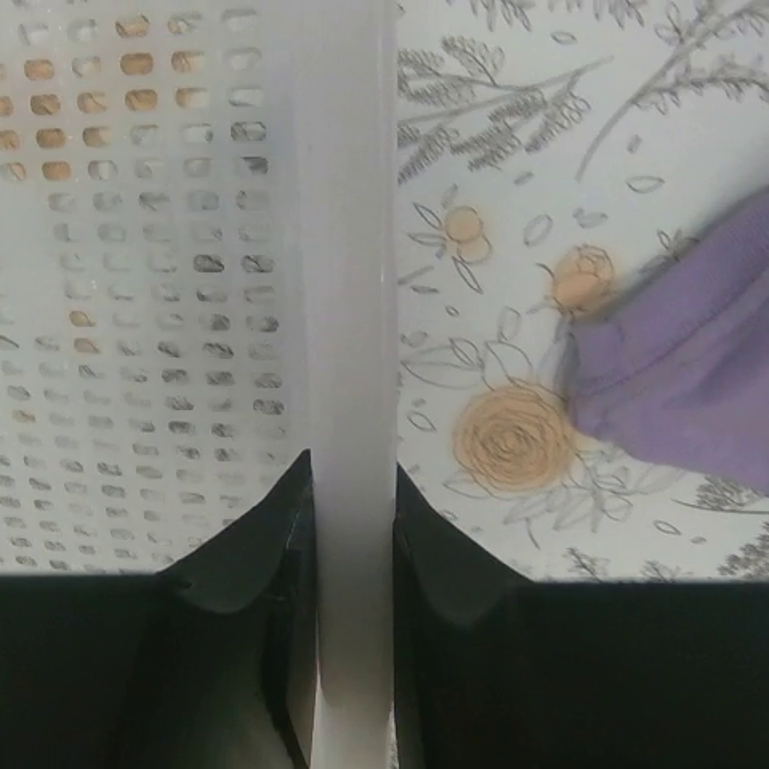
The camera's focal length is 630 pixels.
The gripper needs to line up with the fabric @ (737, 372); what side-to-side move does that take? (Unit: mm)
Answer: 115 right
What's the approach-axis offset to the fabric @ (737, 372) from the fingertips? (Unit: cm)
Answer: 4.2
